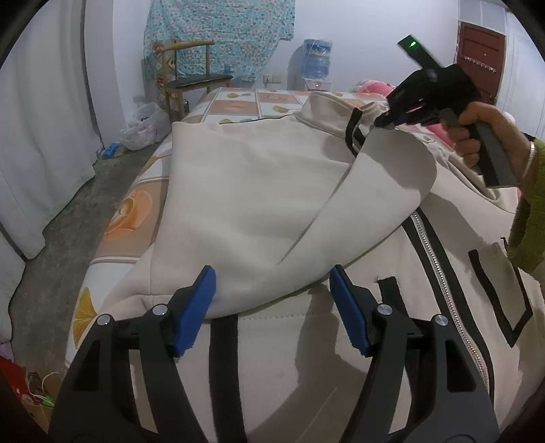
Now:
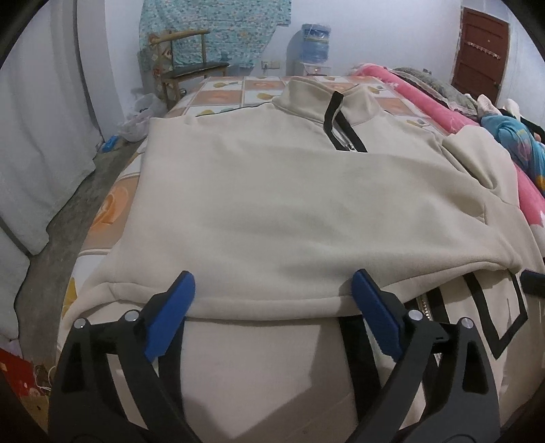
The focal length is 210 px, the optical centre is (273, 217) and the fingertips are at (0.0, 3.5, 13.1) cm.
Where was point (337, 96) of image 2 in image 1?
[356, 113]
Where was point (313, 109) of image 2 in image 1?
[335, 124]
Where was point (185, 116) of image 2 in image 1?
[207, 123]
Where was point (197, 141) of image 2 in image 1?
[226, 147]
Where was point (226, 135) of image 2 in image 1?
[253, 143]
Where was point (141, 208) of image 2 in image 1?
[176, 214]
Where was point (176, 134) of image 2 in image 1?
[203, 139]
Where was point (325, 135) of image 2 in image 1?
[347, 149]
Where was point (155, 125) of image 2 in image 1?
[181, 129]
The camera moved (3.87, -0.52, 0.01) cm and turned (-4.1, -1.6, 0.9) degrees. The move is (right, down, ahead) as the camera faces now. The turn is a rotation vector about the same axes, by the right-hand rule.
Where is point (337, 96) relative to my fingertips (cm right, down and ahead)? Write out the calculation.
In image 1: (356, 113)
Lens distortion: too large to triangulate
Depth by eye ≈ 25.3 cm
Right of the camera ≈ 9.0 cm
Down from the camera ≈ -17.1 cm
Offset = (right, down, depth) − fingertips = (9.0, -17.1, 25.3) − (0.0, 3.5, 13.1) = (9.0, -20.6, 12.2) cm
Is that point where the fingertips would close? no
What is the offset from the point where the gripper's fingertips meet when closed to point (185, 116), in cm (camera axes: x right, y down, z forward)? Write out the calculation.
In image 1: (207, 123)
Lens distortion: too large to triangulate
Depth by eye ≈ 24.9 cm
Right of the camera ≈ -12.3 cm
Down from the camera ≈ -14.0 cm
Offset = (right, down, depth) − fingertips = (-12.3, -14.0, 24.9) − (0.0, 3.5, 13.1) = (-12.3, -17.5, 11.8) cm
Is that point where the fingertips would close? no
